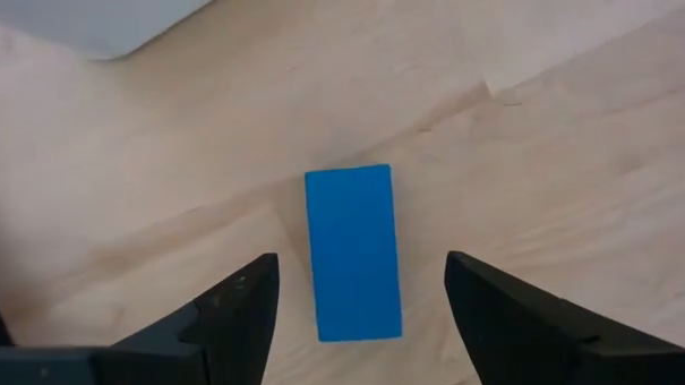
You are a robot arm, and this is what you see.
Operator: camera to the blue brick located at (351, 251) distance pls
Robot: 4.8 inches
